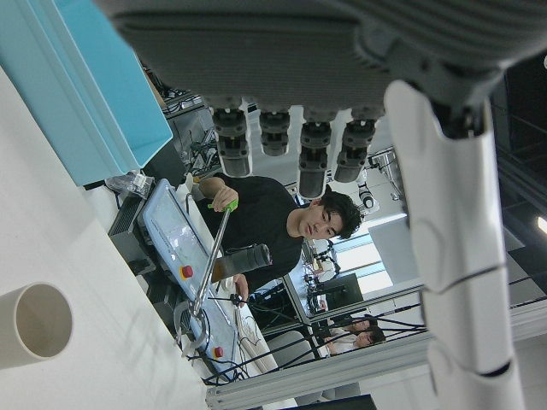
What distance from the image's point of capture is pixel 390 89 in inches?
3.14

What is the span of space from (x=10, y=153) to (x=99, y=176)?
0.138 meters

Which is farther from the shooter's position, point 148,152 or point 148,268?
point 148,268

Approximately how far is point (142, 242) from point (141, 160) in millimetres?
214

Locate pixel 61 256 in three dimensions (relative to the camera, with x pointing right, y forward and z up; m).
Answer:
(-0.321, 0.593, -0.080)

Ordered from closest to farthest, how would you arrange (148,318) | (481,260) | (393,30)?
1. (393,30)
2. (481,260)
3. (148,318)

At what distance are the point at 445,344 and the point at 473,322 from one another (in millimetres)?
10

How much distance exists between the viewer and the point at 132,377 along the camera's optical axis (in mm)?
661

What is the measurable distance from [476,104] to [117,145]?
652mm

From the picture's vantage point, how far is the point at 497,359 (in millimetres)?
94

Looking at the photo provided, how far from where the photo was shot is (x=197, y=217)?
134.0 cm

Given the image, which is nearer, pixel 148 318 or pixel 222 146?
pixel 222 146

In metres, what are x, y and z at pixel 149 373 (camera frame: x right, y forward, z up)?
(-0.227, 0.712, -0.308)

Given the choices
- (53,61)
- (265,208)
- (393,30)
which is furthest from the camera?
(265,208)

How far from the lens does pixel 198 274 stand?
1.025 m

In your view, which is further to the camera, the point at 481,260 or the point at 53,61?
the point at 53,61

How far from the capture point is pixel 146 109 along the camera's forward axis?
33.11 inches

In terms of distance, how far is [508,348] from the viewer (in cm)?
9.5

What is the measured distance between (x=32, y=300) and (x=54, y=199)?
0.234 m

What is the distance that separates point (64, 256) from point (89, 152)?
0.573ft

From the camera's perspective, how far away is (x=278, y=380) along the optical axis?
87.7 centimetres

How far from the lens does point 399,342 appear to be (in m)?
0.814

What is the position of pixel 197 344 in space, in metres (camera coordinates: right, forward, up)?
(-0.174, 0.884, -0.316)
